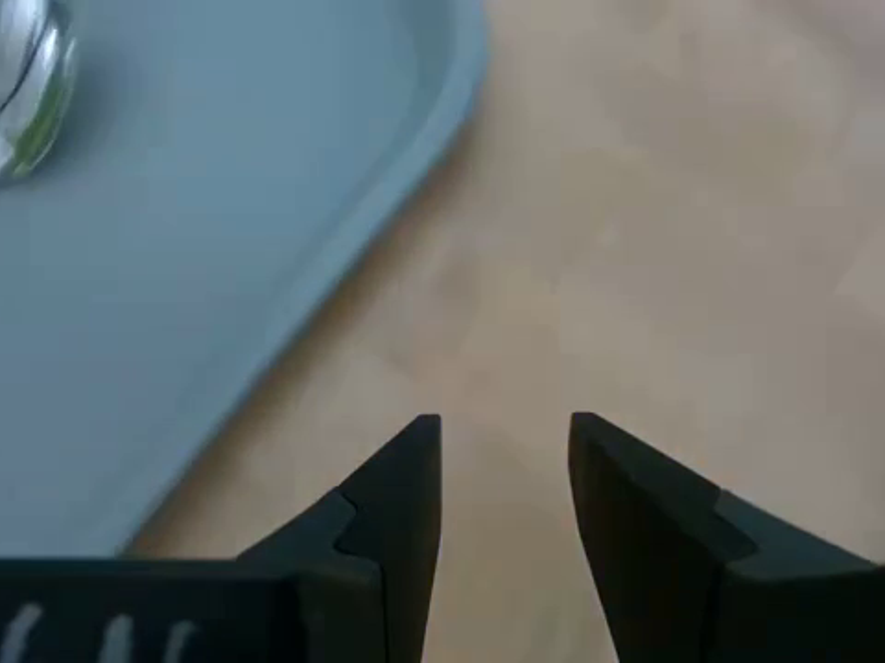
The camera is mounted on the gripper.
What's the distance between the gripper's fingertips and the spoon located at (x=2, y=129)?
0.182m.
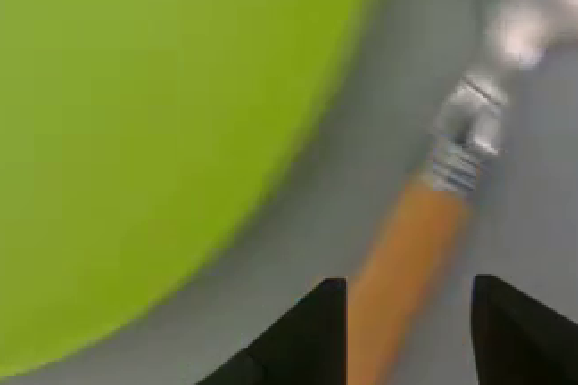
What's the distance between the gripper's fingertips and the orange handle?
0.016m.
